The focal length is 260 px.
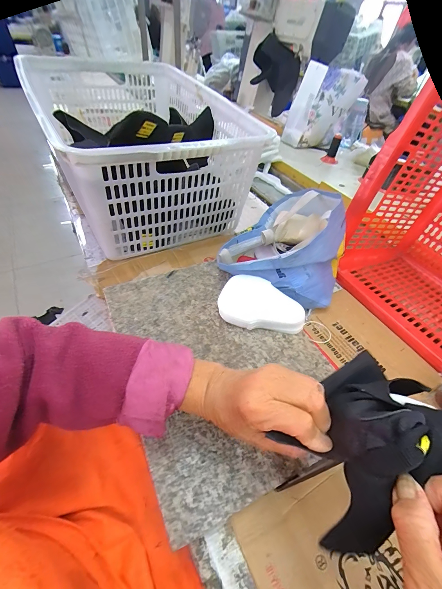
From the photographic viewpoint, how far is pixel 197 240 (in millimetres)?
639

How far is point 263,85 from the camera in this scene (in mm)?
1308

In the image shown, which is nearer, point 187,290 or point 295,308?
point 295,308

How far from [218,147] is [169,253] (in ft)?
0.774

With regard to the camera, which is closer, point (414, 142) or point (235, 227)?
point (414, 142)

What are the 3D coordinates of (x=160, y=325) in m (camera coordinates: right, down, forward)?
(-0.101, 0.052, 0.446)

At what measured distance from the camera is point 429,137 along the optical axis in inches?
18.82

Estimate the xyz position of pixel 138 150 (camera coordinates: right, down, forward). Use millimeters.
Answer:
(-126, -220, 405)

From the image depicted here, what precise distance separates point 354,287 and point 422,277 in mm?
210

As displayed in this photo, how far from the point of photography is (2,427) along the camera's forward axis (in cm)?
21.5

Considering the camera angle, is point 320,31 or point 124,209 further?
point 320,31

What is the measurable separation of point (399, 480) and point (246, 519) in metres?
0.210

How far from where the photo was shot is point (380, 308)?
53.8cm

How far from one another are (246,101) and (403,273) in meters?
1.262

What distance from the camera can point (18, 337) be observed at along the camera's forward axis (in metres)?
0.242

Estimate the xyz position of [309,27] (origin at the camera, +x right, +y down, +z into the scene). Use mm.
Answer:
(358, -1086, 1075)

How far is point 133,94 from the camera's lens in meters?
0.823

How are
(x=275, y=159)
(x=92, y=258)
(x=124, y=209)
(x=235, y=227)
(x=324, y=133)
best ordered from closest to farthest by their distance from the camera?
(x=124, y=209) < (x=92, y=258) < (x=235, y=227) < (x=275, y=159) < (x=324, y=133)

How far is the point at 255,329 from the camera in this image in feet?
1.481

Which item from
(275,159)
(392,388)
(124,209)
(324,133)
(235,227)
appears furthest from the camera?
(324,133)

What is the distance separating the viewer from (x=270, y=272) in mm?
500

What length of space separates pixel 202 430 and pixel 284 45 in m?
1.591

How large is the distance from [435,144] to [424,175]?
2.69 inches
